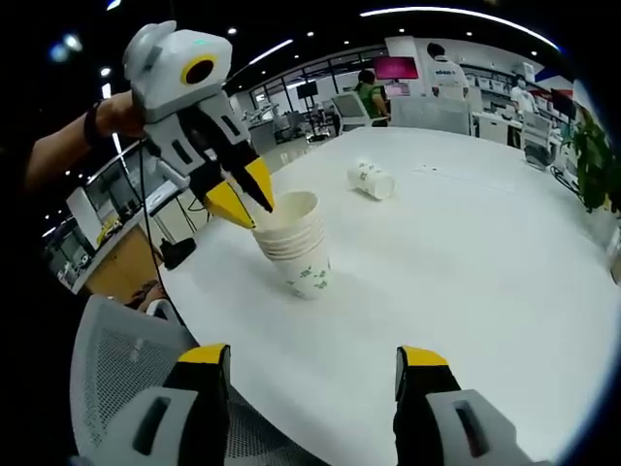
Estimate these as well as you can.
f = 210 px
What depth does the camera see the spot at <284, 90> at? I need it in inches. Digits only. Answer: 162.2
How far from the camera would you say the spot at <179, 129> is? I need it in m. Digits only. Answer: 0.120
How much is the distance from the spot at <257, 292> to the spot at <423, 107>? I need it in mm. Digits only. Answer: 1133
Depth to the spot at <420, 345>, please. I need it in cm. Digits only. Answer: 17.1
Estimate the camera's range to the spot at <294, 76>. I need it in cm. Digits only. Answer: 395.9
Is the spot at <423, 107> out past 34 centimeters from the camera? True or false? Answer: True
